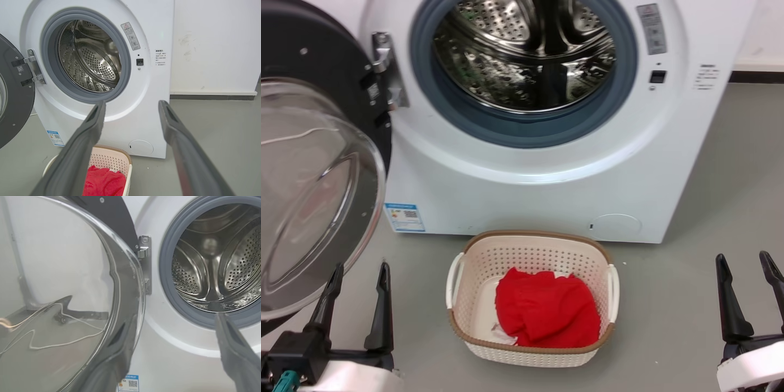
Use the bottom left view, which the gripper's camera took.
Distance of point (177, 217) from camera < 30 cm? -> no
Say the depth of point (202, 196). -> 41.4 cm.
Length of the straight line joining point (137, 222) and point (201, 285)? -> Best guess: 51.0 cm.
